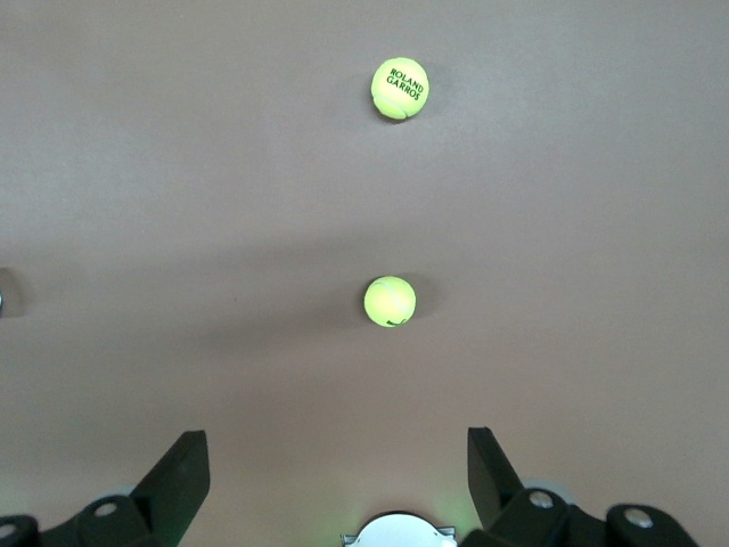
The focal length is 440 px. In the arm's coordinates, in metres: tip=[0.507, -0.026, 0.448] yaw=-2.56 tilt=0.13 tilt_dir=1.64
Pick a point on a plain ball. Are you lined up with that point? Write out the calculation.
Plain ball: at (388, 301)
Going straight down, the gripper lands at: (377, 242)
Gap right in the picture ~ 0.017 m
Gap up in the picture ~ -0.066 m
Picture right, in the arm's axes = (cos(yaw), sin(yaw)) = (cos(-2.56), sin(-2.56)) = (-0.836, -0.549)
Picture up, in the arm's axes = (-sin(yaw), cos(yaw)) = (0.549, -0.836)
Move = gap right * picture right + gap up * picture up = 0.017 * (-0.836, -0.549) + (-0.066) * (0.549, -0.836) = (-0.050, 0.046) m
Target = tip + move = (0.507, -0.026) + (-0.050, 0.046) = (0.457, 0.020) m
Distance to move = sqrt((-0.050)**2 + 0.046**2) = 0.068 m
Lined up (within 0.02 m)? 0.068 >= 0.02, so no
